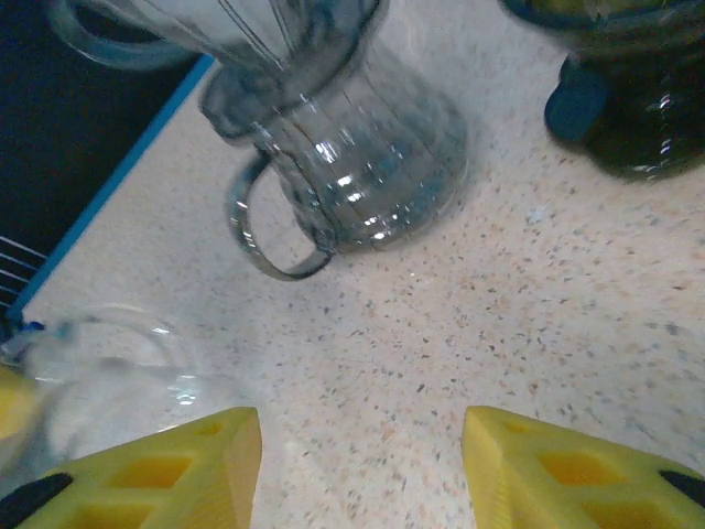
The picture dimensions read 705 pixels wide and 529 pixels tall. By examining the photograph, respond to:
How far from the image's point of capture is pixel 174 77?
562 mm

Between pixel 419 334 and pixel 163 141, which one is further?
pixel 163 141

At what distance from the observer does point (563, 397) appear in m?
0.159

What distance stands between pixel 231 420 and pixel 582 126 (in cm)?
19.4

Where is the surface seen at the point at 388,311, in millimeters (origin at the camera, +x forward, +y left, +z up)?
(218, -17, -21)

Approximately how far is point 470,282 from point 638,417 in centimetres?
8.3

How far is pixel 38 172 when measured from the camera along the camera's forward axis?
1.651ft

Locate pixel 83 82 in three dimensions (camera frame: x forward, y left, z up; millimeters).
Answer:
(502, 319, 220)

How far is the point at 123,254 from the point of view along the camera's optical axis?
1.338ft

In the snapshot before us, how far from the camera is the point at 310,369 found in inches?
8.96

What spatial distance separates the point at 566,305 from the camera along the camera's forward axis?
0.174 m

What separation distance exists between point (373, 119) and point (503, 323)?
102 millimetres

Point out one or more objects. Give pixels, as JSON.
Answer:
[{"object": "glass carafe", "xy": [353, 143]}]

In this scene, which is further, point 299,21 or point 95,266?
point 95,266

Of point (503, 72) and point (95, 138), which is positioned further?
point (95, 138)

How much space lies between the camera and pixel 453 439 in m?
0.173

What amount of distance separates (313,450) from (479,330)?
9.6cm

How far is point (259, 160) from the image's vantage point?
0.186 metres
